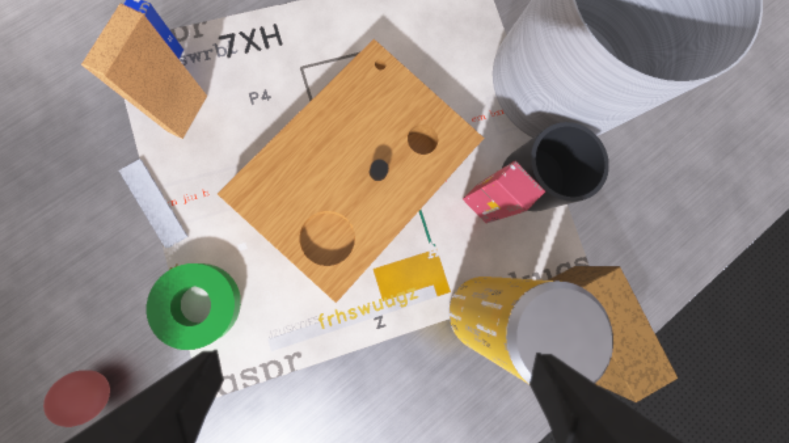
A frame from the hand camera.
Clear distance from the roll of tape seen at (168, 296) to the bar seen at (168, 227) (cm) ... 2.1
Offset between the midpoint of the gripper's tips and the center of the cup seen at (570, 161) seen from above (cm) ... 20.8
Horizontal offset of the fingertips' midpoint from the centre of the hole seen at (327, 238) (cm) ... 5.7
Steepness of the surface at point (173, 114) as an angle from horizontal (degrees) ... 90
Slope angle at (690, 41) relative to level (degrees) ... 90
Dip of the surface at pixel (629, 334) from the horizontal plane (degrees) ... 0
